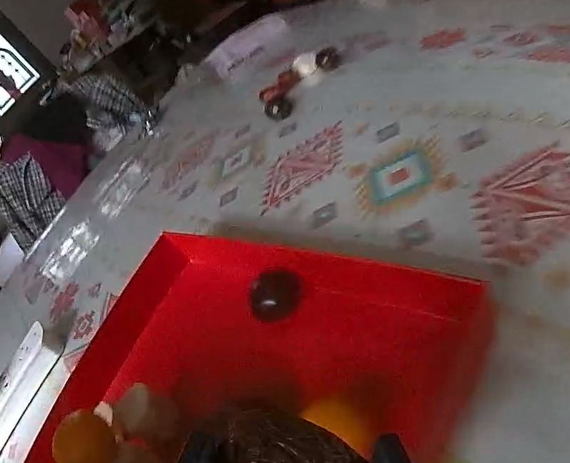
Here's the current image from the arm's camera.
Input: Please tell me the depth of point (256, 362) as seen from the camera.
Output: Approximately 23 cm
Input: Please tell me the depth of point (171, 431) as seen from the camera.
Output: Approximately 21 cm
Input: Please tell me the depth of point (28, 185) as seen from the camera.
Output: Approximately 95 cm
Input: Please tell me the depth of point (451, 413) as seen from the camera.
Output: Approximately 14 cm
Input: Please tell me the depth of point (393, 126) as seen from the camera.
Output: Approximately 32 cm
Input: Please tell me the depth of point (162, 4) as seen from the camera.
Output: Approximately 302 cm
